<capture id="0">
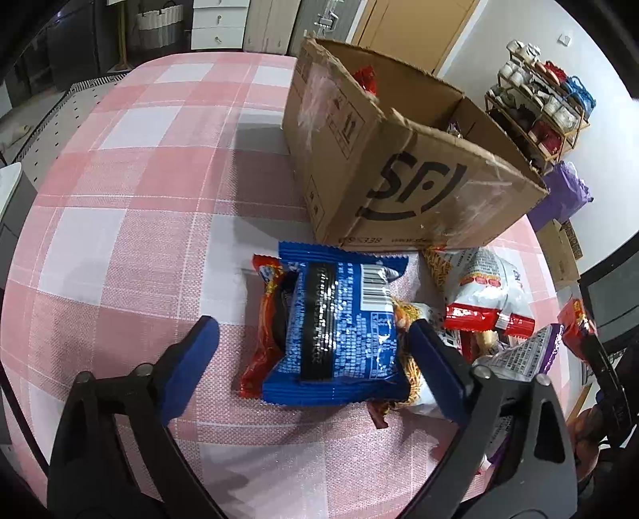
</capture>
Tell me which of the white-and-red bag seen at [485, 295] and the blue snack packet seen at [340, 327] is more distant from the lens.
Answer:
white-and-red bag
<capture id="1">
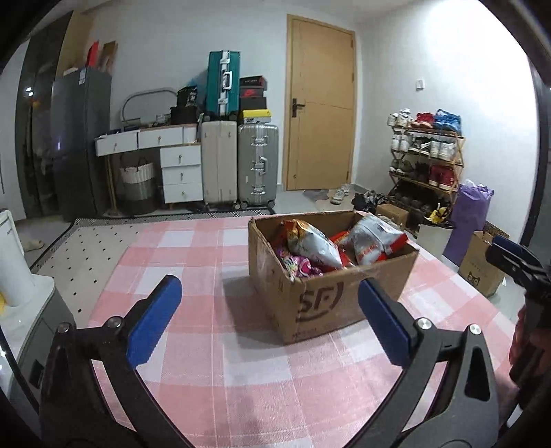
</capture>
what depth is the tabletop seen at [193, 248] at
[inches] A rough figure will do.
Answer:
19
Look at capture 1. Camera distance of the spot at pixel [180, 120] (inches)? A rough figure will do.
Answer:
70
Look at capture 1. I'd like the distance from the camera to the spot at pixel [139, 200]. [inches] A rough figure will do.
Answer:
73
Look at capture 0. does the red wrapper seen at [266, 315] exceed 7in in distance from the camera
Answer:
No.
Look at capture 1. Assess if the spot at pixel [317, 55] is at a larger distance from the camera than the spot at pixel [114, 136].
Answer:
Yes.
